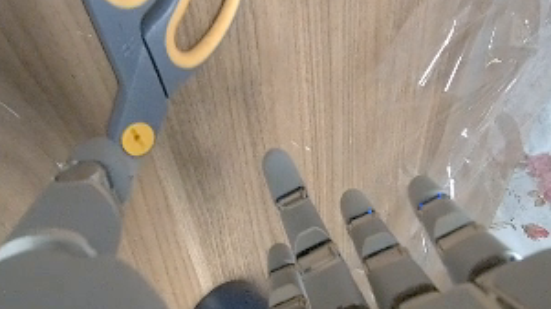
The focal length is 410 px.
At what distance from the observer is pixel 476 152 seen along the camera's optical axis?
1.548ft

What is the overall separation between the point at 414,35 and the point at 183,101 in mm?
214

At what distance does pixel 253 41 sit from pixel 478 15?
262 mm

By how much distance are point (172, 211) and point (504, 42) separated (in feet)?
1.312

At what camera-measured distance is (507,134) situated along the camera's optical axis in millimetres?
469

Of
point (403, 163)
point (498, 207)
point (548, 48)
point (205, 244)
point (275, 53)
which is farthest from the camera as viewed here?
point (498, 207)

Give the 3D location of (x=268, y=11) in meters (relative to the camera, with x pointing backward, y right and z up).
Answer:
(-0.248, -0.004, 0.073)

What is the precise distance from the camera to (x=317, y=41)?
28.3 cm

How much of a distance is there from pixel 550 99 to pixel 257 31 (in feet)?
2.142

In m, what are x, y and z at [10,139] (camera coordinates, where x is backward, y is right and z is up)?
(-0.186, -0.116, 0.005)

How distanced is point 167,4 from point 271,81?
0.091 metres

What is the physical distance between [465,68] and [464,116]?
7.7 centimetres

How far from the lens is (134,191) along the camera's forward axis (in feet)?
0.780

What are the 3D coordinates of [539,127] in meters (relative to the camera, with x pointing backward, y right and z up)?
(-0.728, 0.471, 0.042)

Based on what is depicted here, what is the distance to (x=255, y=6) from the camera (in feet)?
0.788

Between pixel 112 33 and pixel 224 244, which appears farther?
pixel 224 244

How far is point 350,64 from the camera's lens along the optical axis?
1.036ft

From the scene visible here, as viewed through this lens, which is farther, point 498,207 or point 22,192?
point 498,207

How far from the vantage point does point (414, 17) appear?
0.342 metres

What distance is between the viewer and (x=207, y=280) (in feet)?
1.040

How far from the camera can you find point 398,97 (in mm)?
379

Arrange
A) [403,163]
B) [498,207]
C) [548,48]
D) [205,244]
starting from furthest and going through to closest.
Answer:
[498,207] > [548,48] > [403,163] > [205,244]

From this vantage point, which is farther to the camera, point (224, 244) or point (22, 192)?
point (224, 244)
